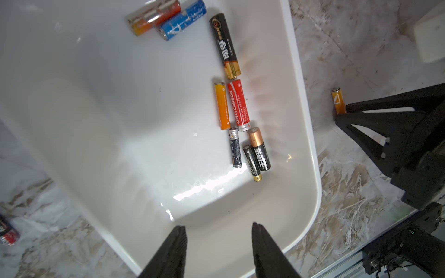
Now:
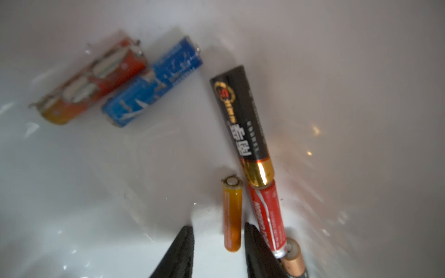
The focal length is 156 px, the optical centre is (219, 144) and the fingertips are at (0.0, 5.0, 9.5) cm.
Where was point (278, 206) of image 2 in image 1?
[242, 94]
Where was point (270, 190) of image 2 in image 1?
[237, 82]
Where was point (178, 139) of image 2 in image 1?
[193, 53]
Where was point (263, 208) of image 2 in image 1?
[234, 94]
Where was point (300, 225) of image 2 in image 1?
[258, 115]
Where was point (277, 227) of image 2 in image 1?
[242, 107]
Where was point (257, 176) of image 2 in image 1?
[231, 70]
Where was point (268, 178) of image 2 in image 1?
[236, 73]
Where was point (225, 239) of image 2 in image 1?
[217, 121]
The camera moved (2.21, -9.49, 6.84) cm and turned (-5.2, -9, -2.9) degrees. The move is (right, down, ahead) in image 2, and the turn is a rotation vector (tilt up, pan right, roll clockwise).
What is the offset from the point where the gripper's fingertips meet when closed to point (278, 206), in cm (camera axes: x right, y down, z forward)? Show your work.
Same point in image 1: (242, 94)
Lens distortion: small
With the camera's turn undone = (242, 94) rotated by (5.2, 9, 2.9) degrees = (272, 78)
Parallax in y = 78 − 206 = -128 px
Pixels from centre = 78 − 144 = -66 px
Depth = (focal length × move down − pixels from centre × move ahead) / parallax = (156 × (-9.49) − (-66) × 6.84) / (-128) = (-1480.44 − (-451.44)) / (-128) = -1029 / (-128) = 8.0 cm
Right of the camera ≈ 3.0 cm
Down from the camera ≈ 3.0 cm
Offset = (right, down, depth) − fingertips = (3.0, 3.0, 8.0) − (0.0, 5.0, 9.5) = (3.0, -2.0, -1.5) cm
Is that point where the fingertips would close? no
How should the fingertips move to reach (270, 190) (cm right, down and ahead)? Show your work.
Same point in image 1: (237, 82)
Lens distortion: small, but non-square pixels can throw off triangulation
Depth by eye ≈ 8.0 cm
Right of the camera ≈ 2.6 cm
Down from the camera ≈ 2.2 cm
Offset = (right, down, depth) − fingertips = (2.6, 2.2, 8.0) − (0.0, 5.0, 9.5) = (2.6, -2.8, -1.5) cm
Is that point where the fingertips would close? no
